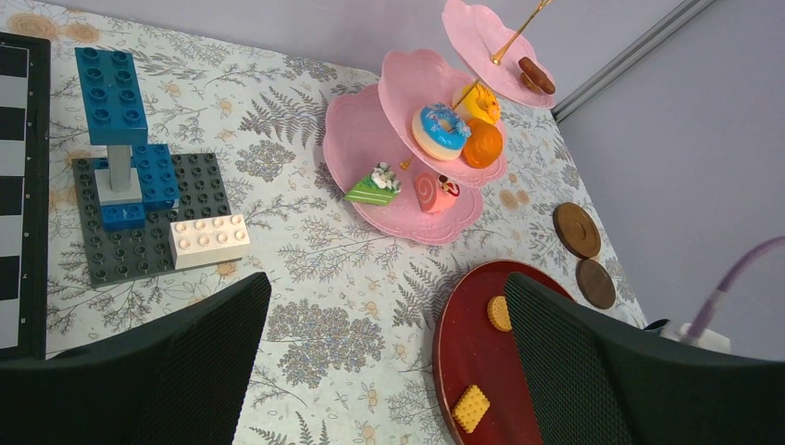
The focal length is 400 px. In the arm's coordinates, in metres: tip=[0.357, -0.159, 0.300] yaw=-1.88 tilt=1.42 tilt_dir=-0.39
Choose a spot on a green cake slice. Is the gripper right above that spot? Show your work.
Green cake slice: at (377, 189)
Spot straight below the gripper: (244, 383)
Gap right in the image: about 0.108 m
Gap up in the image: about 0.228 m
Image right, in the arm's axes = (cos(yaw), sin(yaw)) = (cos(-1.88), sin(-1.88)) = (-0.304, -0.953)
Image up, in the arm's axes = (-sin(yaw), cos(yaw)) = (0.953, -0.304)
Move = gap right * image right + gap up * image up = 0.108 * (-0.304, -0.953) + 0.228 * (0.953, -0.304) = (0.184, -0.172) m
New position = tip + move = (0.357, -0.159) + (0.184, -0.172) = (0.541, -0.331) m
Length of the move = sqrt(0.184^2 + (-0.172)^2) = 0.252 m
Lined up (within 0.02 m)? 0.252 >= 0.02, so no
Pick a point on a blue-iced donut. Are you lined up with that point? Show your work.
Blue-iced donut: at (442, 141)
Spot straight below the gripper: (244, 383)
Gap right in the image: about 0.143 m
Gap up in the image: about 0.246 m
Image right, in the arm's axes = (cos(yaw), sin(yaw)) = (cos(-1.88), sin(-1.88)) = (-0.304, -0.953)
Image up, in the arm's axes = (-sin(yaw), cos(yaw)) = (0.953, -0.304)
Move = gap right * image right + gap up * image up = 0.143 * (-0.304, -0.953) + 0.246 * (0.953, -0.304) = (0.191, -0.211) m
New position = tip + move = (0.357, -0.159) + (0.191, -0.211) = (0.548, -0.370) m
Length of the move = sqrt(0.191^2 + (-0.211)^2) = 0.285 m
Lined up (within 0.02 m)? 0.285 >= 0.02, so no
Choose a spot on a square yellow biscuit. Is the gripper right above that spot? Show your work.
Square yellow biscuit: at (472, 405)
Spot straight below the gripper: (244, 383)
Gap right in the image: about 0.255 m
Gap up in the image: about -0.006 m
Image right, in the arm's axes = (cos(yaw), sin(yaw)) = (cos(-1.88), sin(-1.88)) = (-0.304, -0.953)
Image up, in the arm's axes = (-sin(yaw), cos(yaw)) = (0.953, -0.304)
Move = gap right * image right + gap up * image up = 0.255 * (-0.304, -0.953) + (-0.006) * (0.953, -0.304) = (-0.083, -0.241) m
New position = tip + move = (0.357, -0.159) + (-0.083, -0.241) = (0.274, -0.400) m
Length of the move = sqrt((-0.083)^2 + (-0.241)^2) = 0.255 m
Lined up (within 0.02 m)? 0.255 >= 0.02, so no
